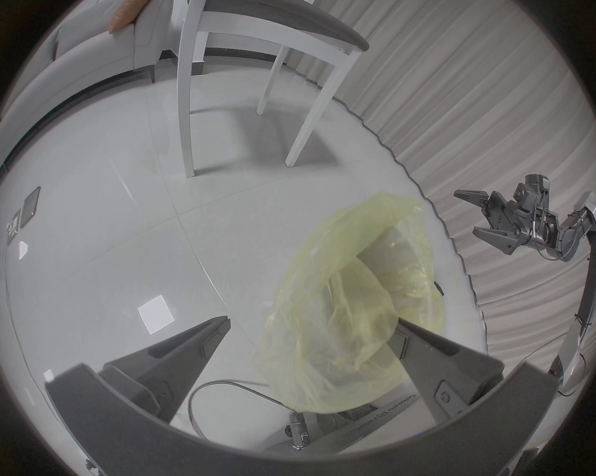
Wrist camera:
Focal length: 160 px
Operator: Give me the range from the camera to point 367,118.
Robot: I'd say 111.4 centimeters.
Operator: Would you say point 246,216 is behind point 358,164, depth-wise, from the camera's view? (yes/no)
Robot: no
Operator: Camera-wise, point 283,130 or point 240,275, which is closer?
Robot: Point 240,275 is closer to the camera.
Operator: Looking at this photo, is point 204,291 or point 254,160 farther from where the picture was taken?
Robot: Point 254,160, it's more distant.
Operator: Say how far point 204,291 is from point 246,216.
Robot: Straight line: 21.0 centimeters.
